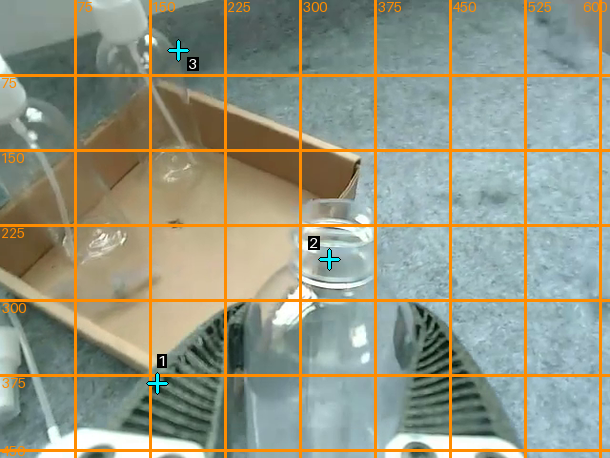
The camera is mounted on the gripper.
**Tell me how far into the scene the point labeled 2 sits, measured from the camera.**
10.7 cm

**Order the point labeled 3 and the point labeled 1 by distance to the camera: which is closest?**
the point labeled 1

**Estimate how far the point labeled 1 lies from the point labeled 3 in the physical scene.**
36.4 cm

